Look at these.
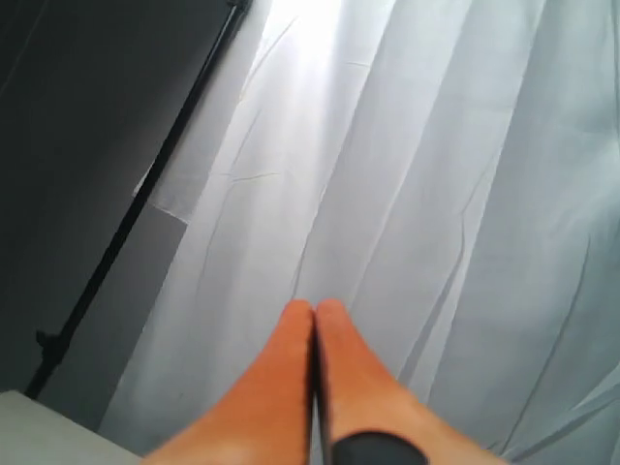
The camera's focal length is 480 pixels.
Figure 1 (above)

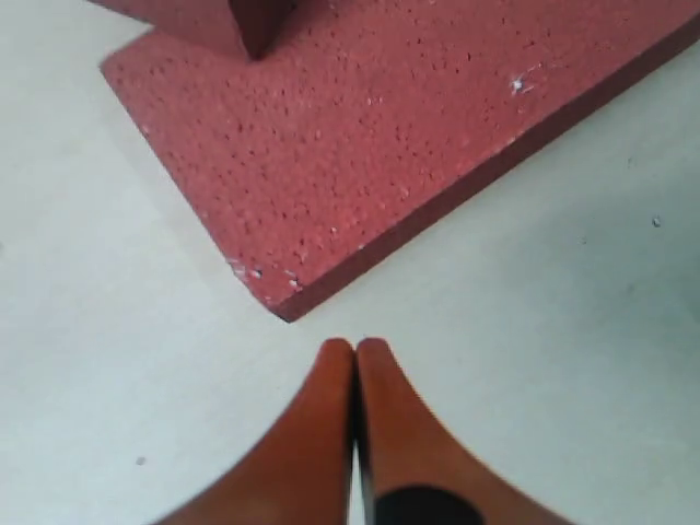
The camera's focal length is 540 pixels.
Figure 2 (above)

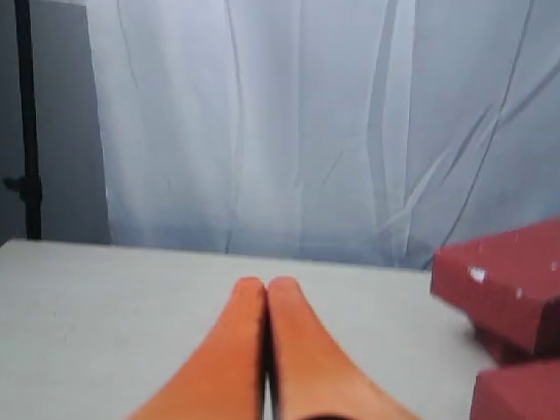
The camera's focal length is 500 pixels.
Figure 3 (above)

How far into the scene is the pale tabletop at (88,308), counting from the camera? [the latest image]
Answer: ~56.4 centimetres
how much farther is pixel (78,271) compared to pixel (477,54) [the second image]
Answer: ~4.4 centimetres
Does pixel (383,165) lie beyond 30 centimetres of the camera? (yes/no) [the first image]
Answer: Yes
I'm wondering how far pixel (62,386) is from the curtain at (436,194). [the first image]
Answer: ~62.7 centimetres
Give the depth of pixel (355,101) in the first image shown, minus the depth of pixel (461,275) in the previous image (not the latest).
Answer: 45.7 centimetres
